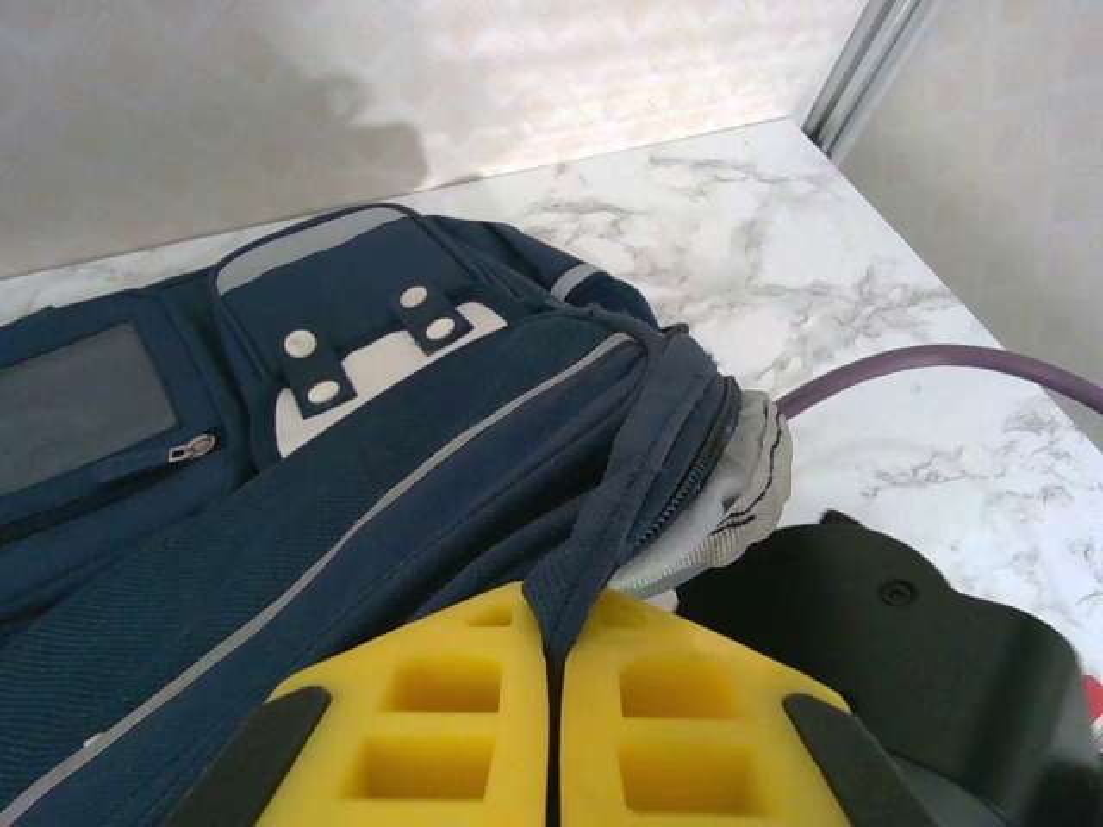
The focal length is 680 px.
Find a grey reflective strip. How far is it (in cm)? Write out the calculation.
Location: (288, 248)
Edges: (216, 279), (386, 208)
Apparent size = √((386 − 216)² + (279 − 208)²) = 184 px
Real size ≈ 10.7 cm
Distance from the camera = focal length × real size ÷ apparent size = 680 × 10.7 ÷ 184 = 39.5 cm
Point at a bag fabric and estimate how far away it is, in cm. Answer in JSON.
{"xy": [357, 317], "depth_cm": 36.5}
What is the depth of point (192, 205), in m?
0.432
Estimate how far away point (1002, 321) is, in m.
0.576
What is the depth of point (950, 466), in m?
0.456
